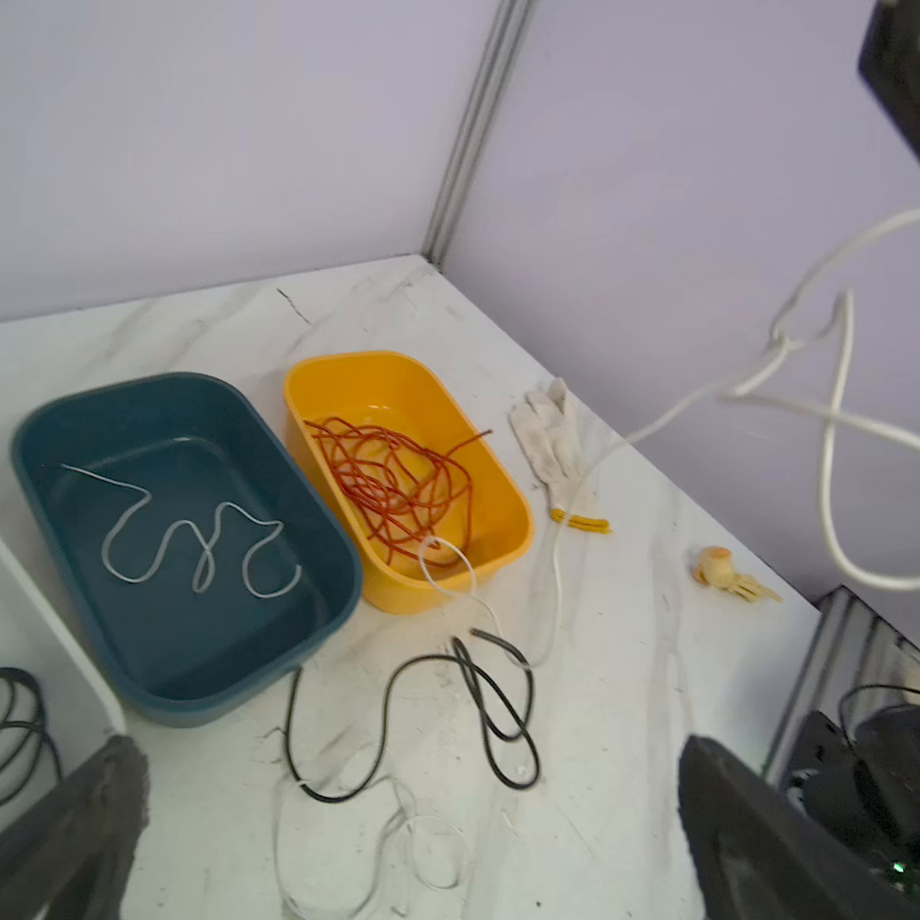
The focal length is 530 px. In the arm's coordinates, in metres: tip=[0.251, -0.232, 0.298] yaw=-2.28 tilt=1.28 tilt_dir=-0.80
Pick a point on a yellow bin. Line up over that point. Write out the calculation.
Yellow bin: pixel (388, 585)
Going straight down, the gripper lands: below the image
Gap right in the image ~ 0.050 m
Gap up in the image ~ 0.190 m
Image right, in the arm's axes = (cos(yaw), sin(yaw)) = (cos(-2.28), sin(-2.28)) = (-0.651, -0.759)
Image up, in the arm's axes = (-sin(yaw), cos(yaw)) = (0.759, -0.651)
Move = gap right * image right + gap up * image up = 0.050 * (-0.651, -0.759) + 0.190 * (0.759, -0.651) = (0.112, -0.162) m
Target = tip + move = (0.251, -0.232) + (0.112, -0.162) = (0.363, -0.394) m
Length of the move = sqrt(0.112**2 + (-0.162)**2) = 0.197 m
Lined up before the move (within 0.02 m)? 0.197 >= 0.02, so no
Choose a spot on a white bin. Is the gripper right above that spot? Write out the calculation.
White bin: pixel (24, 592)
Going straight down, the gripper lands: below the image
Gap right in the image ~ -0.161 m
Gap up in the image ~ 0.136 m
Image right, in the arm's axes = (cos(yaw), sin(yaw)) = (cos(-2.28), sin(-2.28)) = (-0.651, -0.759)
Image up, in the arm's axes = (-sin(yaw), cos(yaw)) = (0.759, -0.651)
Move = gap right * image right + gap up * image up = -0.161 * (-0.651, -0.759) + 0.136 * (0.759, -0.651) = (0.208, 0.034) m
Target = tip + move = (0.251, -0.232) + (0.208, 0.034) = (0.459, -0.198) m
Length of the move = sqrt(0.208**2 + 0.034**2) = 0.211 m
Lined up (within 0.02 m)? 0.211 >= 0.02, so no
